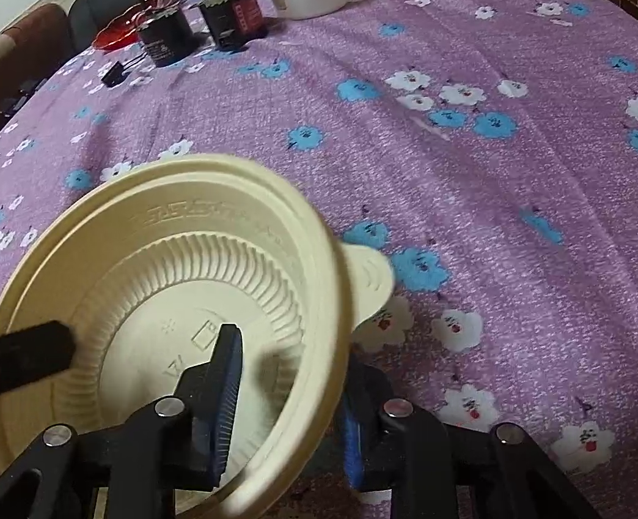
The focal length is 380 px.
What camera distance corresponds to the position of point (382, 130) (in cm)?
19.4

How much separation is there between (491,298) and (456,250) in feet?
0.081

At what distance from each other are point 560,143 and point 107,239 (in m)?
0.232

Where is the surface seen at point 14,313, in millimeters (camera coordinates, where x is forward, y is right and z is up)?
(123, -131, -26)

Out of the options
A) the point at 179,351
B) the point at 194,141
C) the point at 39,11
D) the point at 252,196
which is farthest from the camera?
the point at 39,11

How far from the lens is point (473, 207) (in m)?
0.152

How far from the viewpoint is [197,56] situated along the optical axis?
337 mm

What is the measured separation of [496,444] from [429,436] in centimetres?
1.5

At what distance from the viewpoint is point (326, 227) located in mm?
107

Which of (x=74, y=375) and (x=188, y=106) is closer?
(x=74, y=375)

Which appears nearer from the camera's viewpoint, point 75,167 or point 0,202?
point 75,167

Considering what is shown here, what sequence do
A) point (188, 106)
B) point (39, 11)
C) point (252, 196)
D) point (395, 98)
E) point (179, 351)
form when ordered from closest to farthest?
1. point (252, 196)
2. point (179, 351)
3. point (395, 98)
4. point (188, 106)
5. point (39, 11)

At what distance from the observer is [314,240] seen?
0.103m

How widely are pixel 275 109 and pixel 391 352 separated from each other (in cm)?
17.7

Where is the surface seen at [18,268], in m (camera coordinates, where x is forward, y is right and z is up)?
(0.128, -0.133, -0.006)

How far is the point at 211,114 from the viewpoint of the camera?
0.814 ft

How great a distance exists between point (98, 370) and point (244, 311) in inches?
2.97

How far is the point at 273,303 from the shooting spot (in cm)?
14.2

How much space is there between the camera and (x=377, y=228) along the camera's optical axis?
0.160 meters

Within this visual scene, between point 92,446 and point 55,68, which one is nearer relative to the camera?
point 92,446

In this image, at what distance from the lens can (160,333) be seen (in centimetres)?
15.1

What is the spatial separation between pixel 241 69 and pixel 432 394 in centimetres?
27.9

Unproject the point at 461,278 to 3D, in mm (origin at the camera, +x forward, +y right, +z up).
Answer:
(137, 55, -8)
